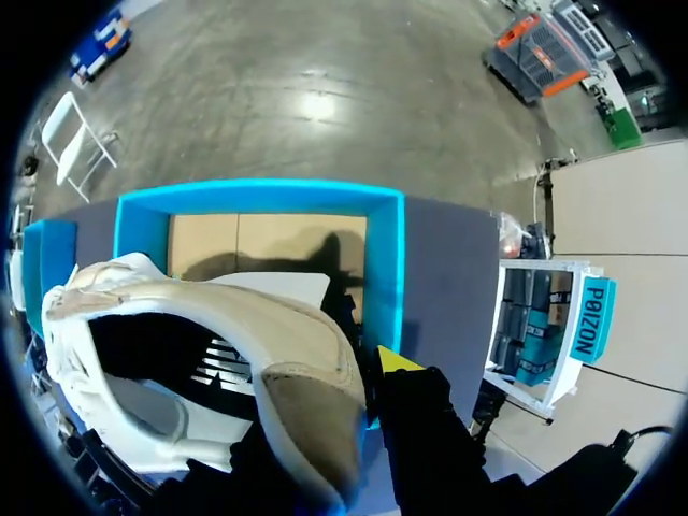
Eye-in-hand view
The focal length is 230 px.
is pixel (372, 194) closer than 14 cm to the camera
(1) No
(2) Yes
1
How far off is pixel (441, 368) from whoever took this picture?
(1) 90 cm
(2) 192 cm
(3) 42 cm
3
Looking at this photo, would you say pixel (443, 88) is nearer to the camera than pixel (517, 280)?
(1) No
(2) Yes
1
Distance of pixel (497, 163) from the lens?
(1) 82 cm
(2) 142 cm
2
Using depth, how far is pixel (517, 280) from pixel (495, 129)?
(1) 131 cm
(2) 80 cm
1
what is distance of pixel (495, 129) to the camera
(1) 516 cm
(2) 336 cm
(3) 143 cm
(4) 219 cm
3
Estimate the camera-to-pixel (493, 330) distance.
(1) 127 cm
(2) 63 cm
1
